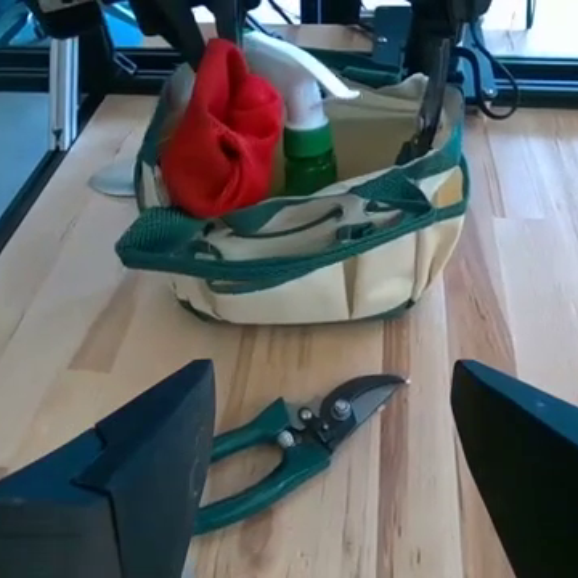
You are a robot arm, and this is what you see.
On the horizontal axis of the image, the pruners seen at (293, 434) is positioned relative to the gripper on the left.
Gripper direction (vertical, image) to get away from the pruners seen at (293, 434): up.
